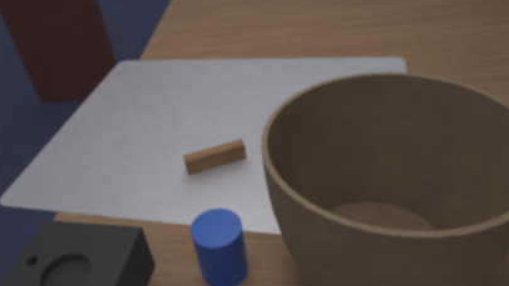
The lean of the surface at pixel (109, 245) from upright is 90°.
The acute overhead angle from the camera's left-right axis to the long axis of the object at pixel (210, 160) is 20°.
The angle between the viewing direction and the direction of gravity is 53°.
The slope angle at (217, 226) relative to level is 0°.
